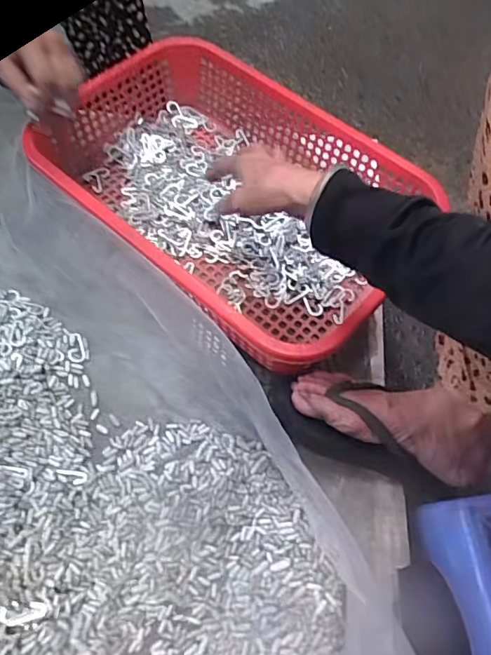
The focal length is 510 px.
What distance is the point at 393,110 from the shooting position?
1025 mm

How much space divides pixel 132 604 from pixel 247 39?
1138 mm

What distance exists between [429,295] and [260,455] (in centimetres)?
25.4

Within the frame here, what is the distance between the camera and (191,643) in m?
0.454

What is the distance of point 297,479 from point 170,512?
0.417ft

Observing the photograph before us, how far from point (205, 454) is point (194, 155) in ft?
1.409

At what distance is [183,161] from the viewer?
72.0cm

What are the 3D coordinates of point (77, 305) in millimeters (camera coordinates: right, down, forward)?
(-196, -26, 597)

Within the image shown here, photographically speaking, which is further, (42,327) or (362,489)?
(42,327)

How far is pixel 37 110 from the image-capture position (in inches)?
20.28

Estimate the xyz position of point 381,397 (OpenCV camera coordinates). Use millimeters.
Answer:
(134, 69, 504)

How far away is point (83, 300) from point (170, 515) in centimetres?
26.3

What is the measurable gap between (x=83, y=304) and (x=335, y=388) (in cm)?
30.3

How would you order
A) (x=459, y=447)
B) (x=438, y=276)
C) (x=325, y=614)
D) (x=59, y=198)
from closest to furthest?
(x=438, y=276) → (x=325, y=614) → (x=459, y=447) → (x=59, y=198)

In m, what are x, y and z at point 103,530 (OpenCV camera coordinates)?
(-0.136, 0.195, 0.492)

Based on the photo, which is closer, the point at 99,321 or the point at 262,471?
the point at 262,471

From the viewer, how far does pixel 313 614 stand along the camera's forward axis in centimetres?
44.7

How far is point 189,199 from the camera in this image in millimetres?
683

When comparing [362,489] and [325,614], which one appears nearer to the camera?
[325,614]

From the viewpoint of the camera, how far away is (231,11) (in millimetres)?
1147

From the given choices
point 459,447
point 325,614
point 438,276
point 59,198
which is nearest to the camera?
point 438,276

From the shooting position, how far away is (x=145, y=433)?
0.541m

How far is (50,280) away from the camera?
23.80 inches
